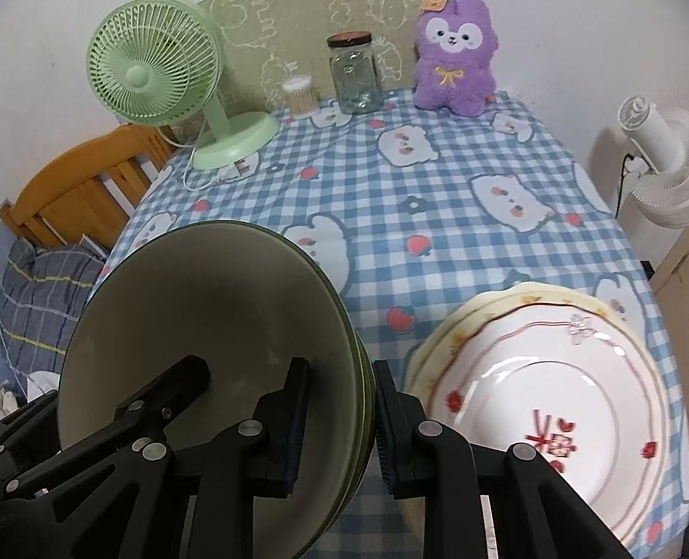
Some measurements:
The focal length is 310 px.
The real-world distance between the spot at (263, 345) and the spot at (96, 355) is approximately 7.9 centimetres.
From the viewpoint of this photo, the spot at (263, 345) is 13.2 centimetres away.
The nearer to the camera, of the spot at (96, 355) and the spot at (367, 260), is the spot at (96, 355).
The spot at (366, 101) is more remote from the camera than the spot at (291, 319) by 33.6 centimetres.
From the viewpoint of this photo, the spot at (479, 235) is 28.7 centimetres away.
In camera coordinates, the spot at (380, 238) has a depth of 30.5 centimetres.
The direct distance between the spot at (366, 101) and the spot at (380, 238) works out to 29.5 centimetres.
